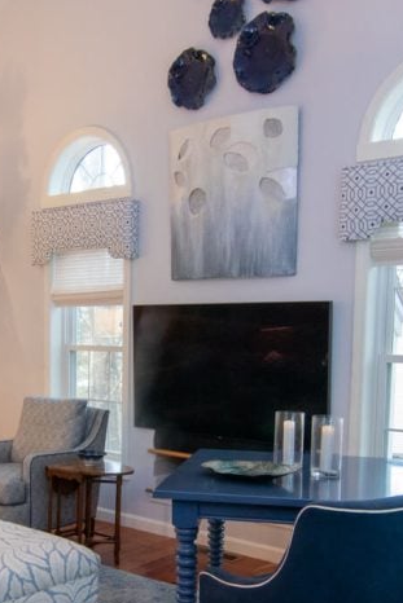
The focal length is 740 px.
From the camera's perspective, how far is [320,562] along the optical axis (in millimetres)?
2010

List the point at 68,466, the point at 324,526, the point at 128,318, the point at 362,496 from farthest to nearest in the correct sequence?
the point at 128,318 → the point at 68,466 → the point at 362,496 → the point at 324,526

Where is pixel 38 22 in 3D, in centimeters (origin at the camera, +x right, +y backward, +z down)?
(-121, -570, -200)

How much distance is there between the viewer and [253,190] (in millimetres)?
4452

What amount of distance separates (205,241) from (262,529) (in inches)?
70.2

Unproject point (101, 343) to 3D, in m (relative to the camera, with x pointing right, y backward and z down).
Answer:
(-0.73, -5.34, 0.31)

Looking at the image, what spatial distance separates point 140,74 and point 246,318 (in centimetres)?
182

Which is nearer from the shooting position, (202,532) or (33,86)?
(202,532)

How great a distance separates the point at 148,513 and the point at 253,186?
87.3 inches

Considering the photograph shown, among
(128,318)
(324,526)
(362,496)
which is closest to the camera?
(324,526)

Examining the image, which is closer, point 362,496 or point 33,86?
point 362,496

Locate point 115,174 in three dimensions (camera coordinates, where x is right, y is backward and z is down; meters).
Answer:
(-0.61, -5.32, -0.86)

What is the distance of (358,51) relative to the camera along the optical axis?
4.14 m

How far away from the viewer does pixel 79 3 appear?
544cm

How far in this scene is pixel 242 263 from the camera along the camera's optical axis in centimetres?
447

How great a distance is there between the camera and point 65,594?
2.81m

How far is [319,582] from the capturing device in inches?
79.8

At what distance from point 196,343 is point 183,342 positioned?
0.33 feet

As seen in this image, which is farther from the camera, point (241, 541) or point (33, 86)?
point (33, 86)

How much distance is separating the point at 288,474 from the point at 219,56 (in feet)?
8.98

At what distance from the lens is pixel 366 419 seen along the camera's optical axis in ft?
13.3

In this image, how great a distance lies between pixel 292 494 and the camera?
2.62 meters

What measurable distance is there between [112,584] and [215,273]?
194cm
